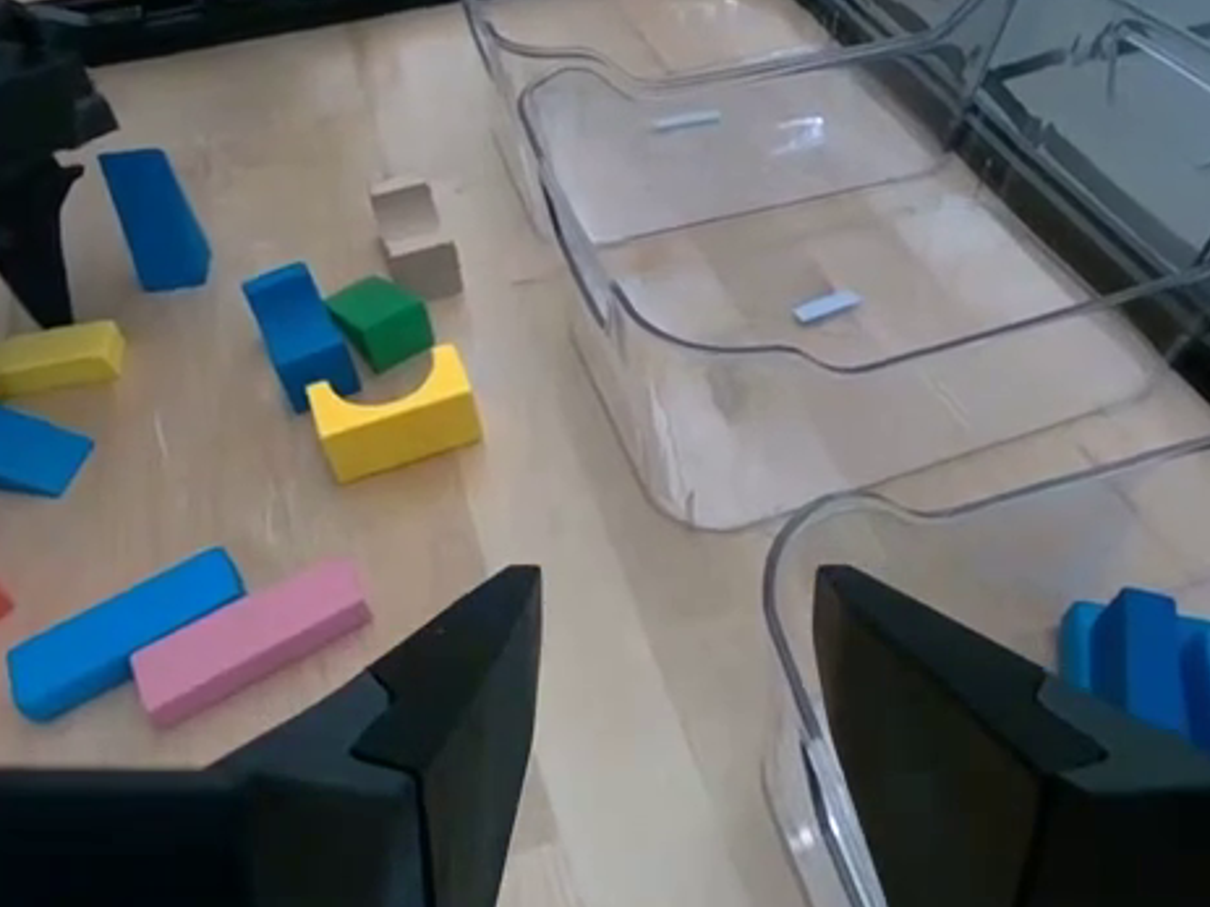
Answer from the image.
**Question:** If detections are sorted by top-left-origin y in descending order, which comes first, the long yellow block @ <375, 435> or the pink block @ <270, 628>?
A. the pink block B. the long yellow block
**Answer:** A

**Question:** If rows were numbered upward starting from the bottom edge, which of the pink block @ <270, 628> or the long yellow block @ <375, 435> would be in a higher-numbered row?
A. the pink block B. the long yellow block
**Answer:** B

